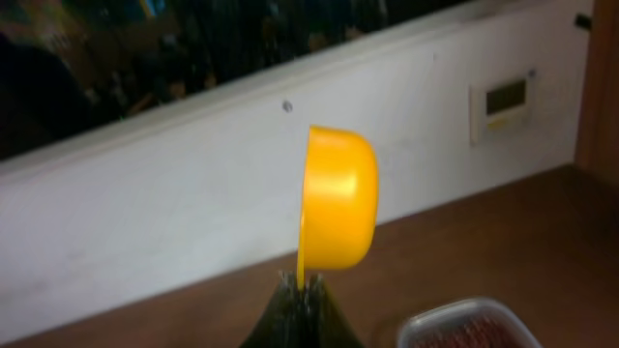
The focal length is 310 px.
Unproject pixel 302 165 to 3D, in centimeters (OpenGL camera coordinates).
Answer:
(-0.9, 1.5, -62.9)

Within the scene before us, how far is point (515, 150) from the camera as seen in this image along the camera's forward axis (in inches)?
26.81

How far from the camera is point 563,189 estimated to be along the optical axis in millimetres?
661

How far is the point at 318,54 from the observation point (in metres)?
0.576

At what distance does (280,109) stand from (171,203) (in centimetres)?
29.1

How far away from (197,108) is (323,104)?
22.4 centimetres

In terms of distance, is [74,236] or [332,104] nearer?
[332,104]

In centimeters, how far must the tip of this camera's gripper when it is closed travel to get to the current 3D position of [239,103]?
49.8

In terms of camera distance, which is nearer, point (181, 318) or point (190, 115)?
point (190, 115)

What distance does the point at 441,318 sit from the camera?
0.437m

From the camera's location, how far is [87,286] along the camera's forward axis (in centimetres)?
70.2

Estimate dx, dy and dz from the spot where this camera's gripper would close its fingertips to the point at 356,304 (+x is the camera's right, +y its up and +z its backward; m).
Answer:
(0.091, -0.204, -0.479)

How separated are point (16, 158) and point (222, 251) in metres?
0.428

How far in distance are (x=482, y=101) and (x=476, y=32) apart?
0.128 m

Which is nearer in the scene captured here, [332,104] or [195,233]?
[332,104]

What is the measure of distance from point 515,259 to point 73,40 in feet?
2.974

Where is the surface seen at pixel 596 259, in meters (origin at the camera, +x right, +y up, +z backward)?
(0.479, -0.143, -0.515)

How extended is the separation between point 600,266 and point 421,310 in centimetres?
29.5

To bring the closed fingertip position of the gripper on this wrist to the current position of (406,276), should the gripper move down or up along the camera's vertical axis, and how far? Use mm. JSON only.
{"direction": "down", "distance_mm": 161}

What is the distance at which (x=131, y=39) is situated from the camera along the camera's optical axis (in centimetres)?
59.6

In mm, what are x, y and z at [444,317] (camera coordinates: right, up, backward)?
(193, -202, -437)

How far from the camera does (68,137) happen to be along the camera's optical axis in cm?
64.6

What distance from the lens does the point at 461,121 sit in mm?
628

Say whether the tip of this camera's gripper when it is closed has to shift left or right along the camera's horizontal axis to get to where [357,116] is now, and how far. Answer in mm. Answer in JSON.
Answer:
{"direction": "right", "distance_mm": 96}

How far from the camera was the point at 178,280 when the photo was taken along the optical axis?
73.2 cm
